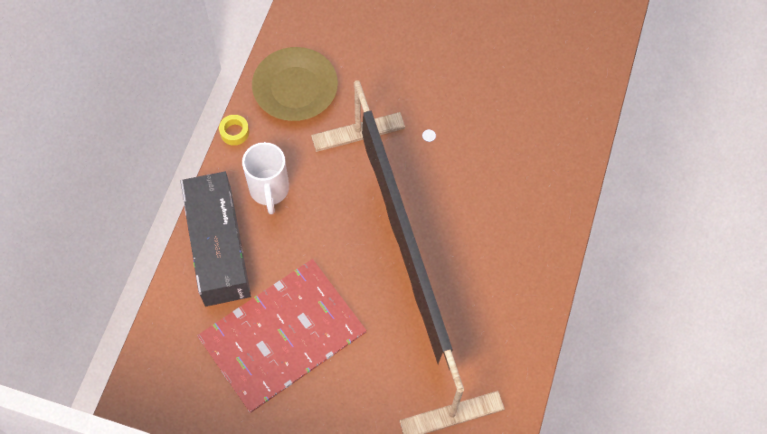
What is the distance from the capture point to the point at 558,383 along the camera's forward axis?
2364mm

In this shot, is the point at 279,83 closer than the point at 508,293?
No

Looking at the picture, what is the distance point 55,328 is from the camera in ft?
6.927

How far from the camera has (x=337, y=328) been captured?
161.7cm

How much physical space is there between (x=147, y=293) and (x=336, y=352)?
1.052ft

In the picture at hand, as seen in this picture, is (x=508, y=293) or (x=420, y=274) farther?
(x=508, y=293)

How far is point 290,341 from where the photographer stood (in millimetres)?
1607

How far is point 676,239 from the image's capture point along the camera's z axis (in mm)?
2513

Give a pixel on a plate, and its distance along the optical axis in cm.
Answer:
[294, 83], 180.3 cm

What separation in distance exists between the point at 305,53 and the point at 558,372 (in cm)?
101.9

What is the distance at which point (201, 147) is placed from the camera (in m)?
2.600

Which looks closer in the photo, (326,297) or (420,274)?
(420,274)

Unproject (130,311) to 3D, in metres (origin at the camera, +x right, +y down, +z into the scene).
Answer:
(-0.600, 0.225, 2.422)

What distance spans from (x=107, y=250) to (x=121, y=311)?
21.6cm

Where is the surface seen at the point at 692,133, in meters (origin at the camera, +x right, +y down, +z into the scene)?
(0.798, -0.216, 2.633)

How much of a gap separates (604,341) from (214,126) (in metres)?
1.114

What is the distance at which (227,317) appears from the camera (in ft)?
5.321

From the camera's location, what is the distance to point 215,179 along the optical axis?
1.651 m
